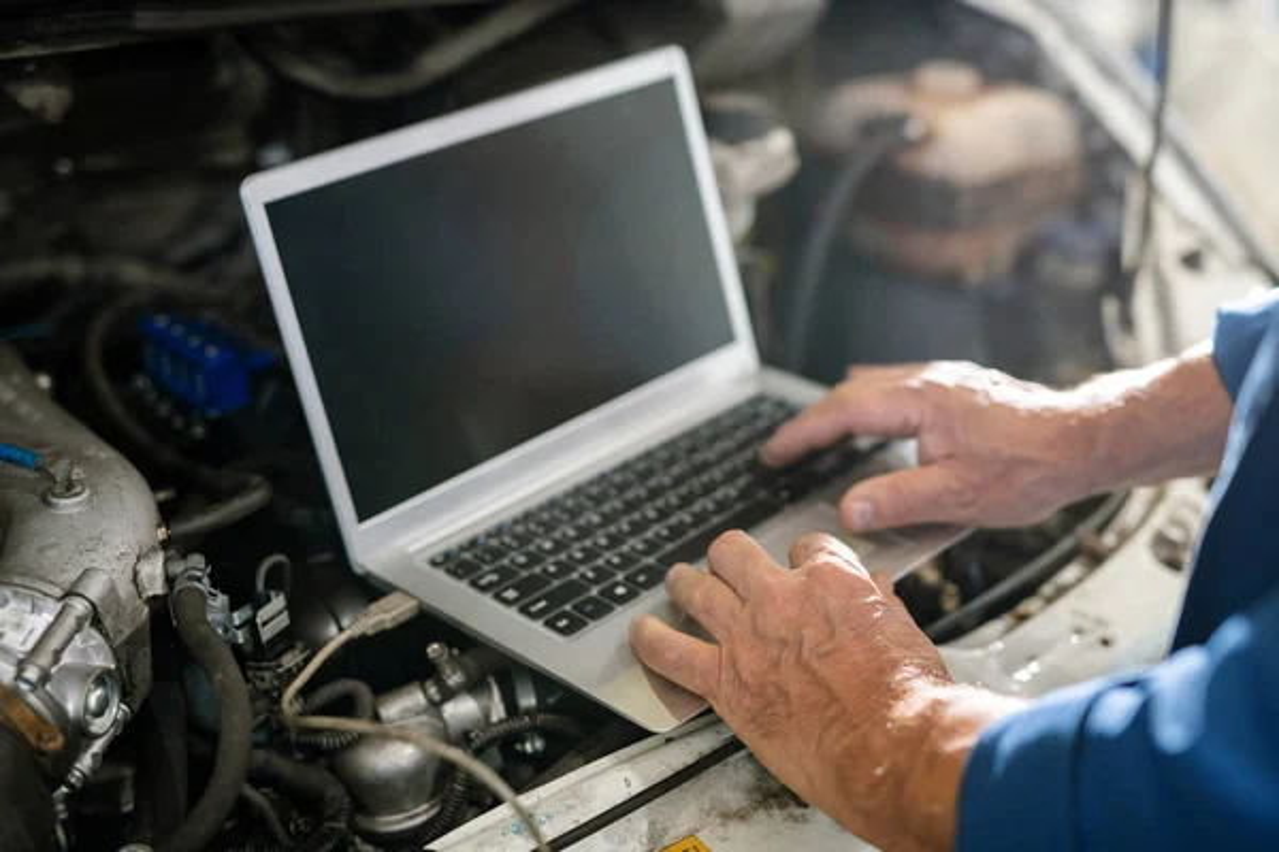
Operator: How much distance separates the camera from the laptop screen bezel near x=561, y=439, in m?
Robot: Approx. 1.06 m.
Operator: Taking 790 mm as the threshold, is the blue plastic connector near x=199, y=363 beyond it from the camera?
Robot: Yes.
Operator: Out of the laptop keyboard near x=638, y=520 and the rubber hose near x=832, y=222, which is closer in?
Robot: The laptop keyboard.
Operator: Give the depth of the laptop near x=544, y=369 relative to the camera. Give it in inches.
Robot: Approx. 42 in.
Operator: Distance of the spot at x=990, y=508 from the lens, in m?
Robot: Approx. 1.02 m.
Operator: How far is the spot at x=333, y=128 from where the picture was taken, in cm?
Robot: Approx. 121 cm.
